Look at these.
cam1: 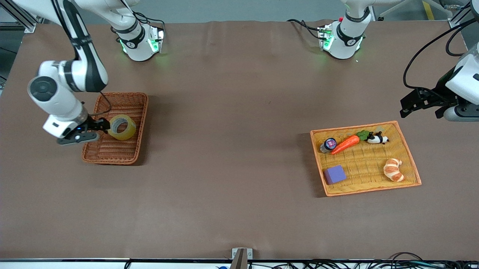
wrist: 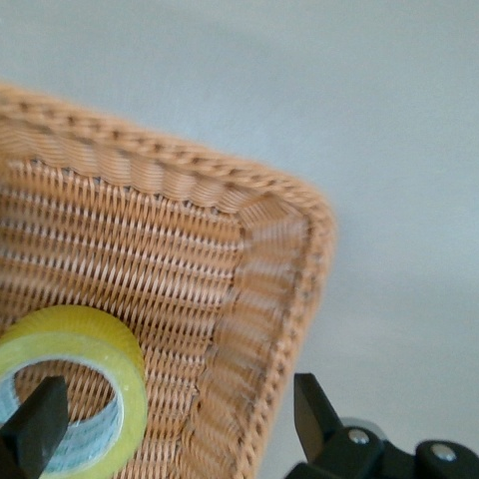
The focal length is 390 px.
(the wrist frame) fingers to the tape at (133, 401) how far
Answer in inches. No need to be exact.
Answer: 3
